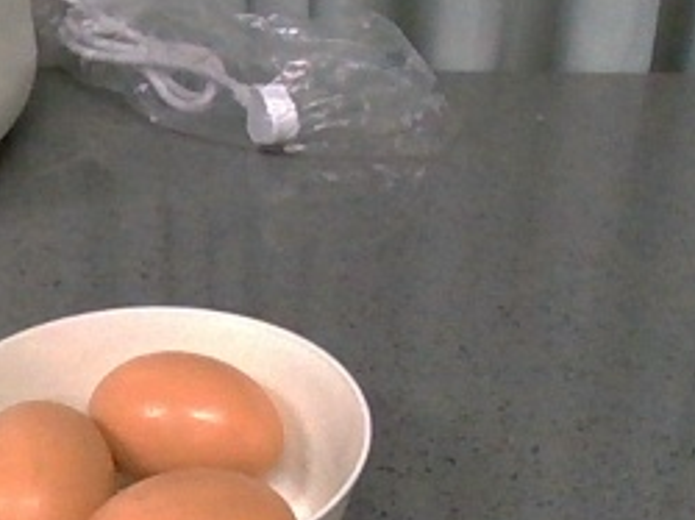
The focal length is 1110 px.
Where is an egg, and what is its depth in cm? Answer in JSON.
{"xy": [173, 410], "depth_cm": 30.8}
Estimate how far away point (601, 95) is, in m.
0.67
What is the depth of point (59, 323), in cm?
33.0
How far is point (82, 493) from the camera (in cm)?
28.1
